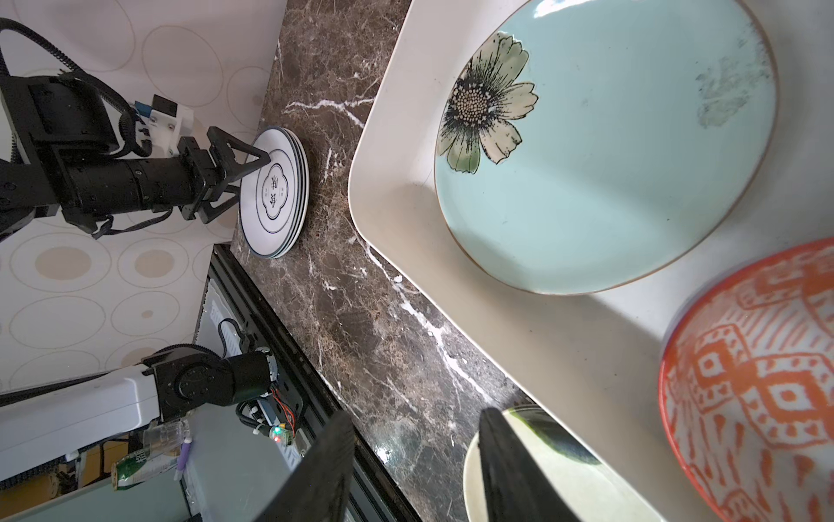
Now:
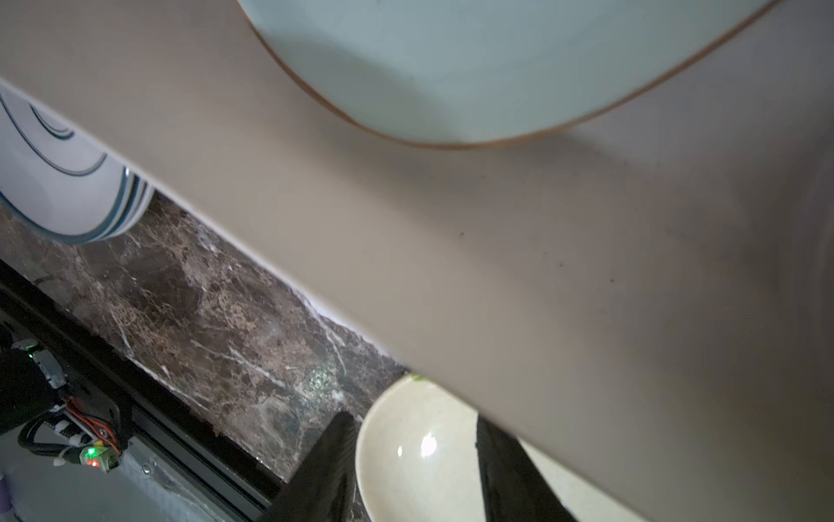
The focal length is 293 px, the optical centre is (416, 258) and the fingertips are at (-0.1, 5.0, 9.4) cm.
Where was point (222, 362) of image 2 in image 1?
[379, 386]
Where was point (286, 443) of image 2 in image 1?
[407, 455]
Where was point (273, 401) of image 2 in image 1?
[406, 420]
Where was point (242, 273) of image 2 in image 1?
[409, 333]
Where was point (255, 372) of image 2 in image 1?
[399, 397]
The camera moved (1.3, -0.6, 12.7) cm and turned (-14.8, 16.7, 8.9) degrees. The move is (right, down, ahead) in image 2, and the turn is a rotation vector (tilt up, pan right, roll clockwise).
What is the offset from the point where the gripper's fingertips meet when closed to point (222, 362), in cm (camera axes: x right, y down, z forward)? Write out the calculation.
Same point in image 1: (379, 386)
Lens distortion: small
With the camera's turn undone = (379, 386) rotated by (14.8, -16.7, -8.9) degrees = (308, 320)
Disparity in x = 308 - 222 = 86 px
Pixels from centre = 308 - 416 = -108 px
Depth = (focal length * move right - pixels from centre * move ahead) / disparity = (293 * 1.3 - (-108) * 12.7) / 86 = (380.9 - (-1371.6)) / 86 = 1752.5 / 86 = 20.4 cm
Right of the camera: about -13.6 cm
Down from the camera: about 6.8 cm
Offset = (right, down, depth) - fingertips = (-13.6, 6.8, 20.4) - (-0.1, 5.0, 9.4) = (-13.5, 1.8, 11.0) cm
Would the fingertips close on that exact spot? no
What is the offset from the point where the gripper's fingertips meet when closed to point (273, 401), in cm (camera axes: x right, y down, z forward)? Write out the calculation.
Same point in image 1: (406, 420)
Lens distortion: small
With the camera's turn undone = (406, 420) rotated by (14.8, -16.7, -8.9) degrees = (341, 342)
Disparity in x = 341 - 273 = 68 px
Pixels from centre = 341 - 416 = -75 px
Depth = (focal length * move right - pixels from centre * move ahead) / disparity = (293 * 1.3 - (-75) * 12.7) / 68 = (380.9 - (-952.5)) / 68 = 1333.4 / 68 = 19.6 cm
Right of the camera: about -9.6 cm
Down from the camera: about 9.0 cm
Offset = (right, down, depth) - fingertips = (-9.6, 9.0, 19.6) - (-0.1, 5.0, 9.4) = (-9.5, 4.0, 10.2) cm
Would the fingertips close on that exact spot? no
